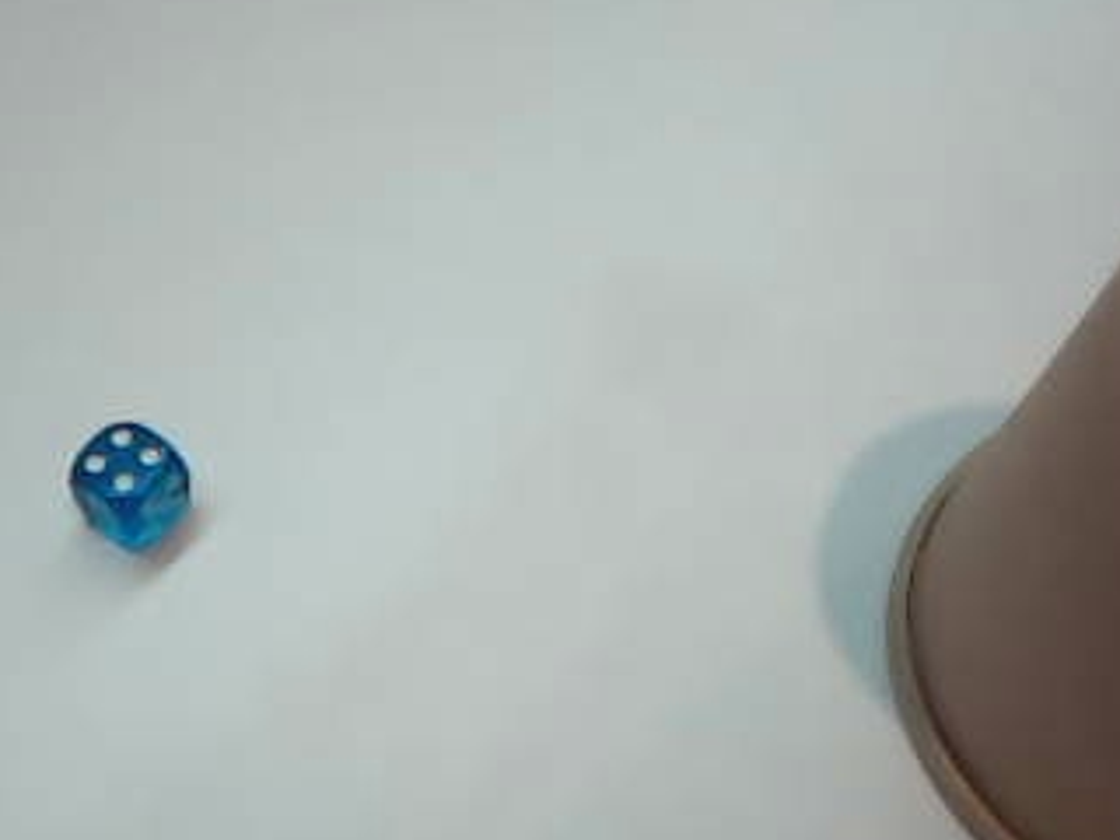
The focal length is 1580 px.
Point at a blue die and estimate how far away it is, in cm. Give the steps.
Location: (131, 477)
Opposite edges: (88, 443), (174, 530)
Apparent size = √((174 - 88)² + (530 - 443)²) = 122 px
True size ≈ 1.6 cm
Distance = focal length · true size / apparent size = 1580 · 1.6 / 122 = 20.7 cm
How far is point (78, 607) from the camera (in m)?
0.204
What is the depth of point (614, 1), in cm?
26.3
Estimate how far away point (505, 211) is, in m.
0.239
